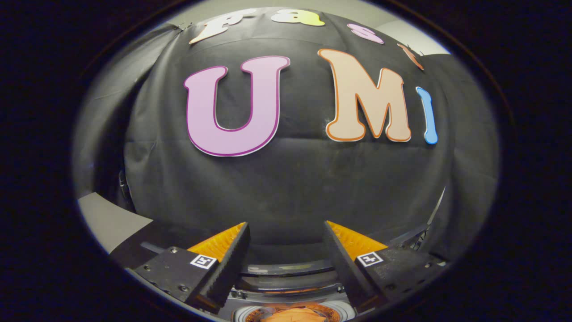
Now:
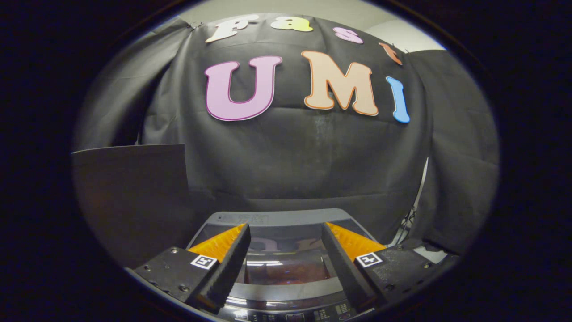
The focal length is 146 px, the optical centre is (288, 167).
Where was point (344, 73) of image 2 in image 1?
[375, 83]
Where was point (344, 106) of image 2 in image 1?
[376, 134]
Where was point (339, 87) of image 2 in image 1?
[370, 105]
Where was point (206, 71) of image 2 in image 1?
[186, 82]
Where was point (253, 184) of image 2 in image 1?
[257, 233]
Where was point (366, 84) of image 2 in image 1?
[399, 99]
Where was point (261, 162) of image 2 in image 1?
[265, 210]
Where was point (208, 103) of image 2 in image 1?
[190, 129]
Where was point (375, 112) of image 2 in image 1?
[408, 137]
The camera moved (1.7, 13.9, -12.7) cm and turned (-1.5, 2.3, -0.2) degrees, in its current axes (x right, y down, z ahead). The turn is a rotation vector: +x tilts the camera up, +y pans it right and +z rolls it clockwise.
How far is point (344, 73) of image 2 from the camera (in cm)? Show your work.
In image 1: (375, 83)
Lens distortion: too large to triangulate
Estimated depth ~ 43.5 cm
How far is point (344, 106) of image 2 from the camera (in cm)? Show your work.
In image 1: (376, 134)
Lens distortion: too large to triangulate
Estimated depth ~ 46.8 cm
